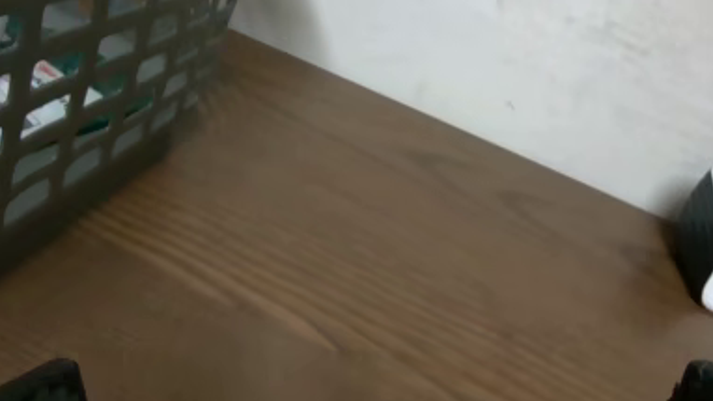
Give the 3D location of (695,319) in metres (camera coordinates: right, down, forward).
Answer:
(0.270, 0.095, 0.473)

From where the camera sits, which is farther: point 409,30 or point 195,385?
point 409,30

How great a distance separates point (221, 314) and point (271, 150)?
0.177 meters

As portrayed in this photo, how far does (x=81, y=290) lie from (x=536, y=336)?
0.893 ft

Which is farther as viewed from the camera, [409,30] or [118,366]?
[409,30]

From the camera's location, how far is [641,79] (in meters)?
0.557

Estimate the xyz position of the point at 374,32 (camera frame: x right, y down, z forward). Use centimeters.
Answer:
(1.8, -16.8, 60.1)

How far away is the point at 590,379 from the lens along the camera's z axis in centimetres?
37.8

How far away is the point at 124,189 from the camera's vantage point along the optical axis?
37.8cm

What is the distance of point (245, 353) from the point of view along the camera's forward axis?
30.9 cm

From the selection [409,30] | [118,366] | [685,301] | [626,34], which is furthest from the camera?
[409,30]

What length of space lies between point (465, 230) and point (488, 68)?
0.200 m

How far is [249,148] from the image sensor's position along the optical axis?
0.463 m

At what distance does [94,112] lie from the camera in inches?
11.26

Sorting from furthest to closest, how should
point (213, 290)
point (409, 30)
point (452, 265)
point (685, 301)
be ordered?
point (409, 30) > point (685, 301) > point (452, 265) > point (213, 290)

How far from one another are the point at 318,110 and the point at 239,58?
10.0cm

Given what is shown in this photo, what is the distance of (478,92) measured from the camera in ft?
1.977

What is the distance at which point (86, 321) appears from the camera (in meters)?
0.294

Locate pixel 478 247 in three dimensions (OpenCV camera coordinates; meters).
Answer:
(0.093, 0.035, 0.455)

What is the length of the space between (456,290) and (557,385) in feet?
0.281

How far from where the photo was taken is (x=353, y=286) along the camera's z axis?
37.6 cm

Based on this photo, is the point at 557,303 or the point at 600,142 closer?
the point at 557,303

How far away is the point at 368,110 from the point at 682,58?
0.967 feet
